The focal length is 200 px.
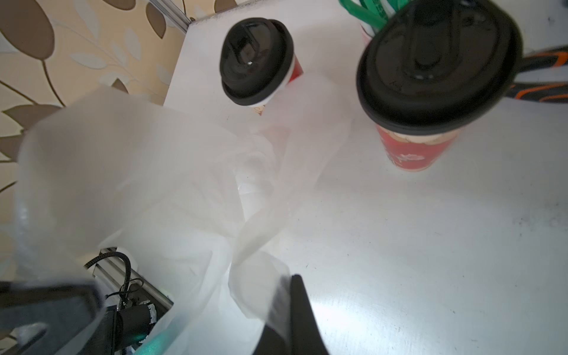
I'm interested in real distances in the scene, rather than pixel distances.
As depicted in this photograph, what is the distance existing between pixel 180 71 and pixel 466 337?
78.7cm

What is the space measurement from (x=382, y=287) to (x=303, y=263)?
0.361ft

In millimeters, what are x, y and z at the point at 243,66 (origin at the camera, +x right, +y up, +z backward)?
(-45, 100, -197)

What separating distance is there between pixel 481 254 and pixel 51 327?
1.157 ft

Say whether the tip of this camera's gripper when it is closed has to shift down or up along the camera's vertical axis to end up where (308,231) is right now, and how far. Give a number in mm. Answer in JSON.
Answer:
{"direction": "down", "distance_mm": 34}

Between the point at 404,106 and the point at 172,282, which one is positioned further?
the point at 172,282

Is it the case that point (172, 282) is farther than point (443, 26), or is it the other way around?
point (172, 282)

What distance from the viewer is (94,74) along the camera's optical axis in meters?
0.539

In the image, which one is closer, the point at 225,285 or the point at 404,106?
the point at 404,106

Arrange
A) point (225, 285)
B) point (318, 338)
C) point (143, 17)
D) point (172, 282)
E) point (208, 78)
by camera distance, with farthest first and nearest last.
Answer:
point (143, 17), point (208, 78), point (172, 282), point (225, 285), point (318, 338)

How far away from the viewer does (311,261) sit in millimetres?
302

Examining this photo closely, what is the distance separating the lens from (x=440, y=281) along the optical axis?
23.2cm

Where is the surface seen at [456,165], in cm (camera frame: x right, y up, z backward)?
(21.1, 1.0, -24.9)

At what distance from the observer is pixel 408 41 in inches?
4.91

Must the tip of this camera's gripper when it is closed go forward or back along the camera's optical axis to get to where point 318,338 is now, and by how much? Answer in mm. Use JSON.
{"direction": "back", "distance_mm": 31}

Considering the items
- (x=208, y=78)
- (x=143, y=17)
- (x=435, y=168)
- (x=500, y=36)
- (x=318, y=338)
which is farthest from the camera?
(x=143, y=17)

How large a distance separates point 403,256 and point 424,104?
0.201 meters

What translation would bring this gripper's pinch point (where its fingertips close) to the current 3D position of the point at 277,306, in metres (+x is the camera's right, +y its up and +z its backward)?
(-0.005, 0.004, 0.020)

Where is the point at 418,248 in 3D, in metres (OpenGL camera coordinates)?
(0.162, -0.086, -0.248)

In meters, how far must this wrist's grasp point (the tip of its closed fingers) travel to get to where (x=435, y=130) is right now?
0.123

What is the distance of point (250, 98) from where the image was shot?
20.0cm

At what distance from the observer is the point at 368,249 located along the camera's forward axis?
272mm

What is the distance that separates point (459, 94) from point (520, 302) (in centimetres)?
23.2

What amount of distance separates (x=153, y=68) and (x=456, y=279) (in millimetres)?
885

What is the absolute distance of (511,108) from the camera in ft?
0.776

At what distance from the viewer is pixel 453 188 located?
245 millimetres

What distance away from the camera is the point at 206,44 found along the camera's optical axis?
571mm
